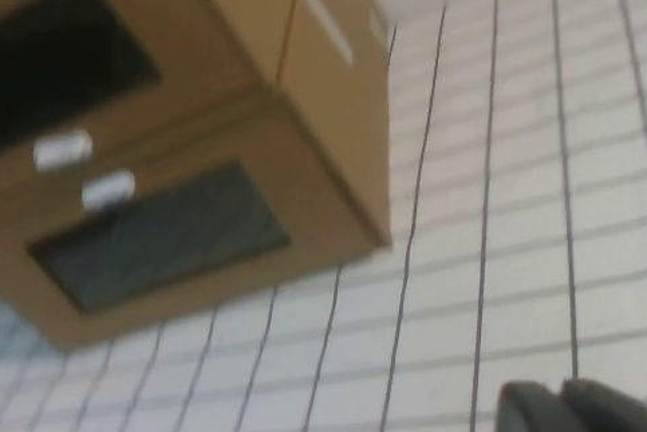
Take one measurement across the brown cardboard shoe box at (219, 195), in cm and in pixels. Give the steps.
True size ~ 34.9 cm
Edge pixels: (43, 332), (386, 68)
Size in the image = sqrt((386 - 43)**2 + (332 - 68)**2) = 433 px
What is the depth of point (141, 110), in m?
0.460
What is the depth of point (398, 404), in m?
0.423
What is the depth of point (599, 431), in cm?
9.7
